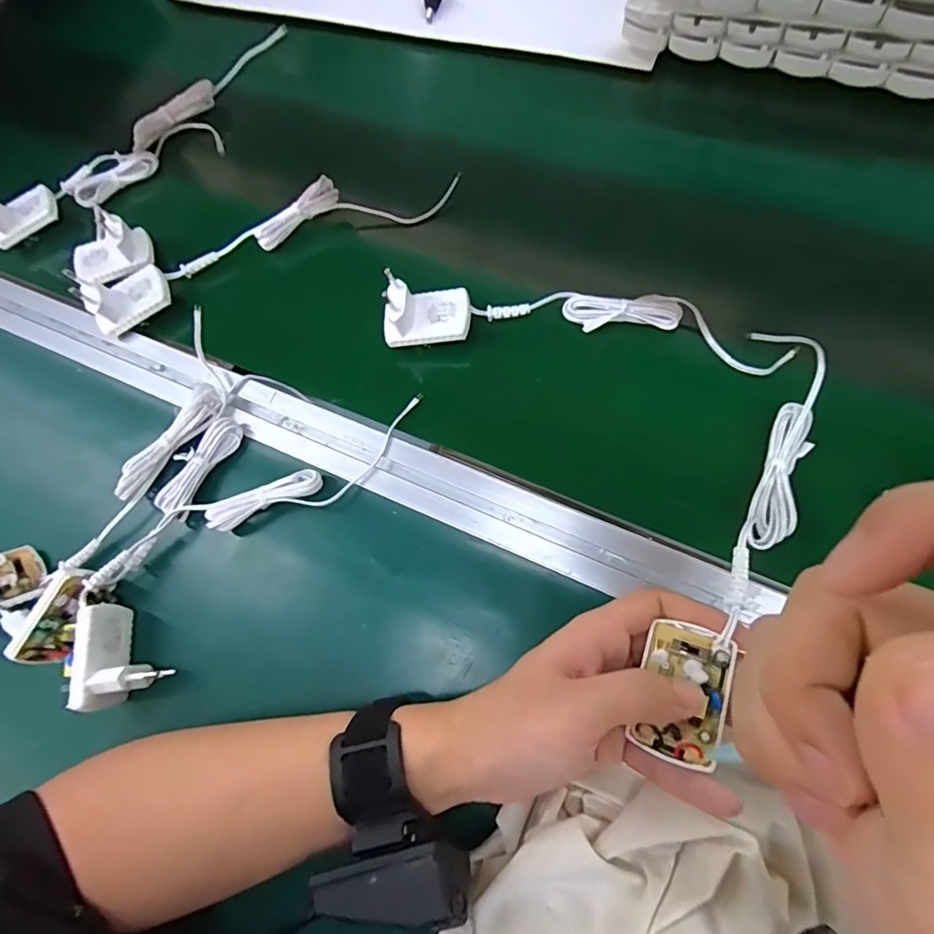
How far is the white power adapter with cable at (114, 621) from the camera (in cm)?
35.5
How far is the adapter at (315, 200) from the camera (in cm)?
43.1
